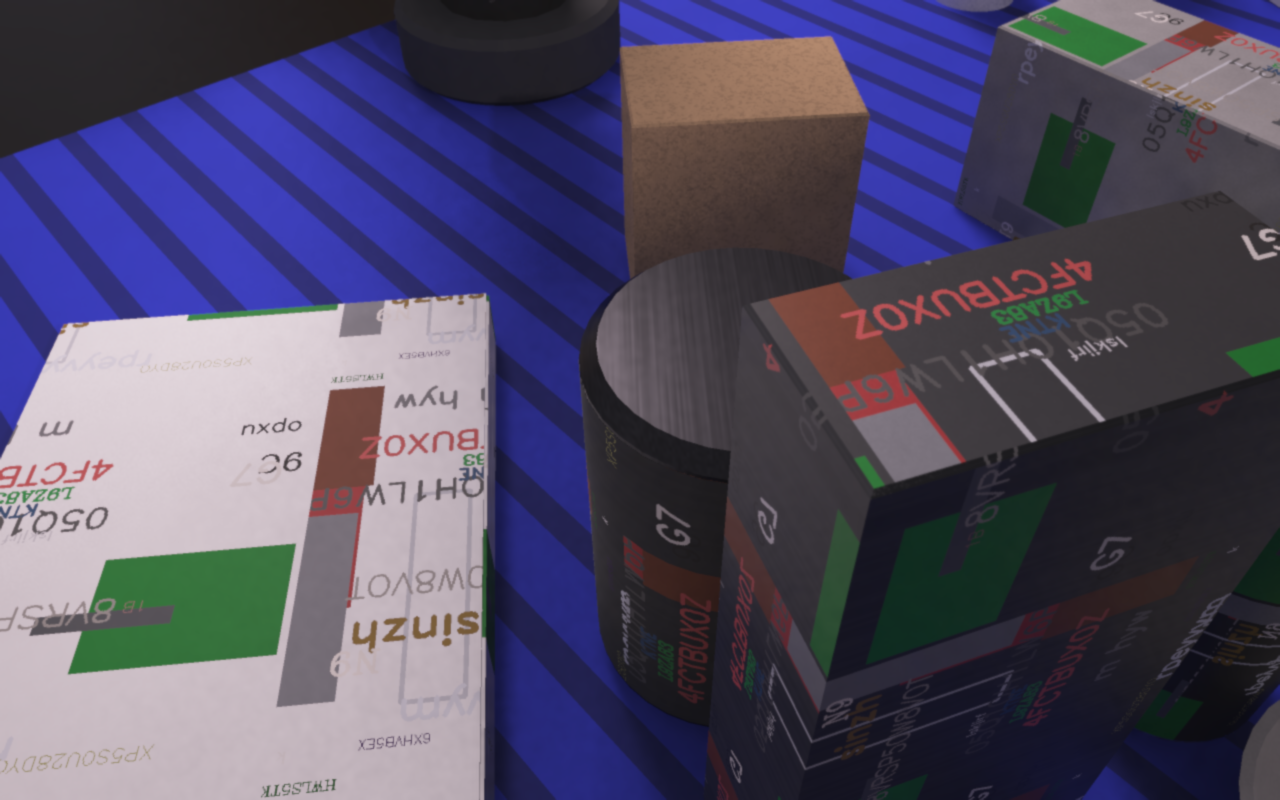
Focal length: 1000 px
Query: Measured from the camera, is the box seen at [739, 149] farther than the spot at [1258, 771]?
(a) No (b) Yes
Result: b
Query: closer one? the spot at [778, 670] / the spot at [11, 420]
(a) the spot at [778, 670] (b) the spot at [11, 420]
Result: a
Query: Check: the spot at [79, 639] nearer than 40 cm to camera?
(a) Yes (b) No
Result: a
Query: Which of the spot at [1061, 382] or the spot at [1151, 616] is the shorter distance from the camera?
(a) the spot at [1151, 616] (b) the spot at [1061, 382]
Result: b
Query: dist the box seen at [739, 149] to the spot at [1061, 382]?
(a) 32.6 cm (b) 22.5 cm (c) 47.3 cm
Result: b
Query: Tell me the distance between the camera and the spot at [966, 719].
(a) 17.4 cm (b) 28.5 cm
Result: a
